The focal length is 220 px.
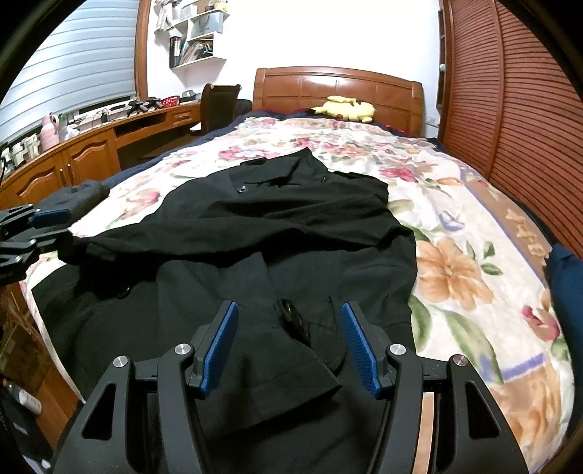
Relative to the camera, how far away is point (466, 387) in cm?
5.2

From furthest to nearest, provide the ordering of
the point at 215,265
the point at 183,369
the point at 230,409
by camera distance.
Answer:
the point at 215,265 → the point at 230,409 → the point at 183,369

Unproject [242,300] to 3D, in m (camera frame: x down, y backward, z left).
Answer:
(0.044, -0.184, 0.044)

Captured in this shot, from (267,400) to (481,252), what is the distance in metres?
0.41

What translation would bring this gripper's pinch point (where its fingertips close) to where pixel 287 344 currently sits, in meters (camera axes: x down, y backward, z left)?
(0.025, -0.008, 0.006)

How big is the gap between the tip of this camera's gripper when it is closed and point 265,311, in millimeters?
51

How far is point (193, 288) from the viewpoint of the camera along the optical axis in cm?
18.2

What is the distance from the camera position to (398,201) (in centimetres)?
42.7

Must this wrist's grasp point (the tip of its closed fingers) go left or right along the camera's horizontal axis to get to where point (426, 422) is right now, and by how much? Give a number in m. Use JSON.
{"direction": "right", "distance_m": 0.100}

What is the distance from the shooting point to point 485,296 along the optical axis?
231mm

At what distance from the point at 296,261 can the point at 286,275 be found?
0.02 meters

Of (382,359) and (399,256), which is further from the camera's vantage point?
(399,256)

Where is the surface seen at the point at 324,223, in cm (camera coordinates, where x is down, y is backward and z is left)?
(-3.2, -30.7, -3.8)

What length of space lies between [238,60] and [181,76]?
0.56 metres

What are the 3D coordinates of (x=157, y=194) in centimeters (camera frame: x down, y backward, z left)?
(-12.0, -44.8, 31.5)

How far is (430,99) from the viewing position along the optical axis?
1.36 m

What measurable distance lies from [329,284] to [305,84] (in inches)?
70.50

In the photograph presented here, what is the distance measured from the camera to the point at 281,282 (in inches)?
8.95

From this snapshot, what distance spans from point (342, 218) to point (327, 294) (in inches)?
5.24

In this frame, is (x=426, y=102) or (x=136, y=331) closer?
(x=136, y=331)

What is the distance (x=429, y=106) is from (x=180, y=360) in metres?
2.10

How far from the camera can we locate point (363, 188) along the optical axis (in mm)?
372

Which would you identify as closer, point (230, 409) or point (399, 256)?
point (230, 409)

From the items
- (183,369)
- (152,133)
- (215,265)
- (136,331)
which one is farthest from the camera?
(152,133)

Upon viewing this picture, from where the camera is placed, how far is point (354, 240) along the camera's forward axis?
28.0cm

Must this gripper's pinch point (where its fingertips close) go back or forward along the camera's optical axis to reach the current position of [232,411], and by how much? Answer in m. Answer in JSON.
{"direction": "back", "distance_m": 0.030}

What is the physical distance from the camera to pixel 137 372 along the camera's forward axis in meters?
0.06
